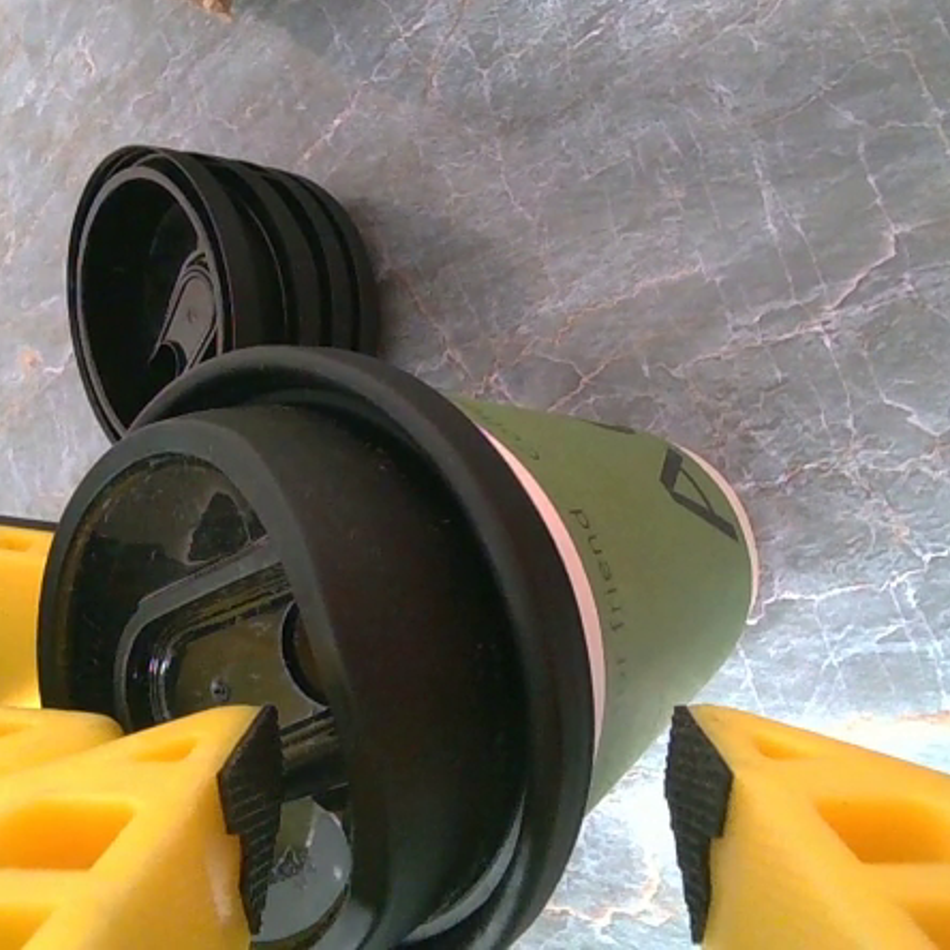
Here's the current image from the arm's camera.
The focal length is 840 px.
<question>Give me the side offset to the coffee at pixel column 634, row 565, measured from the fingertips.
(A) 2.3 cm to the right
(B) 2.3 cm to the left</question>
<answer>A</answer>
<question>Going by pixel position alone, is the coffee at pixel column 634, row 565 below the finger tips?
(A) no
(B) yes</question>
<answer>A</answer>
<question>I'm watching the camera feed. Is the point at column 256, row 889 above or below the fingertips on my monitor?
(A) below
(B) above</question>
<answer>A</answer>
